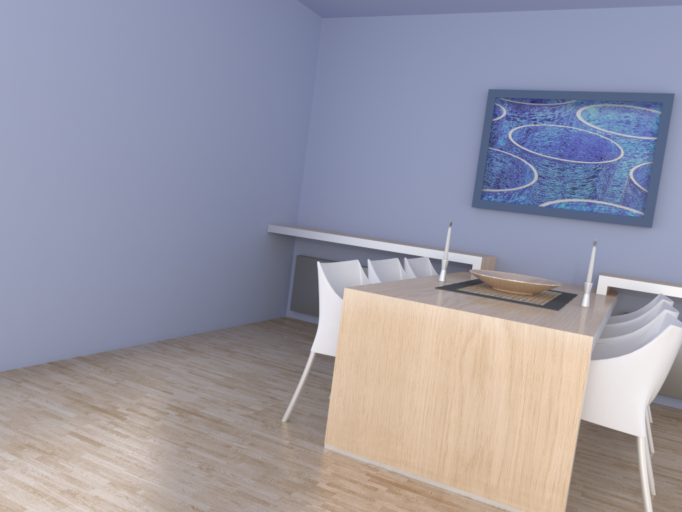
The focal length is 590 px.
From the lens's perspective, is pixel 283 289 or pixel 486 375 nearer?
pixel 486 375

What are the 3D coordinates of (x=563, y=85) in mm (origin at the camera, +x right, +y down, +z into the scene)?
(1629, -1248, 4332)

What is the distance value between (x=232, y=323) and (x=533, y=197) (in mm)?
2521

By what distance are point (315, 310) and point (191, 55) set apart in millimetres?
2360

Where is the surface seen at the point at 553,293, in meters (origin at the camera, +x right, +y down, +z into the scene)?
(1.24, 0.22, 3.44)

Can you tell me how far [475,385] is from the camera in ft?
7.53

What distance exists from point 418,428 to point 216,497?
84 cm

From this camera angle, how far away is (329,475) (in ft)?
7.69

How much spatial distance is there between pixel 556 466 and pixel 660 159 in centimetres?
269

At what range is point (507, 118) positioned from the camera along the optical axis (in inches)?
175

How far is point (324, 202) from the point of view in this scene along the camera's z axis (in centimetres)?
526

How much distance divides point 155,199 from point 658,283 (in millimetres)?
3236

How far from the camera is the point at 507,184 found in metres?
4.45

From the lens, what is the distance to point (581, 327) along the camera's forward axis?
2.30 metres

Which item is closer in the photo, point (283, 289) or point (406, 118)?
point (406, 118)

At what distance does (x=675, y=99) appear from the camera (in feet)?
13.1

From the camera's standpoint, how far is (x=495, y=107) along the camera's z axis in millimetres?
4488

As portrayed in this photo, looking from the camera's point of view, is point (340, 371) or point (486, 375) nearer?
point (486, 375)

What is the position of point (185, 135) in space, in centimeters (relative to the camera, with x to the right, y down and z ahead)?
(-104, -81, 396)

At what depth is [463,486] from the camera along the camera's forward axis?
2321 millimetres

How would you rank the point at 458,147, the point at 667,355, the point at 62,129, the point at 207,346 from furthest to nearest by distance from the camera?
the point at 458,147
the point at 207,346
the point at 62,129
the point at 667,355

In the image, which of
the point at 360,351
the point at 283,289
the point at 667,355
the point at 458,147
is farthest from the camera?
the point at 283,289

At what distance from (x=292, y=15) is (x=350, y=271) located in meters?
2.68
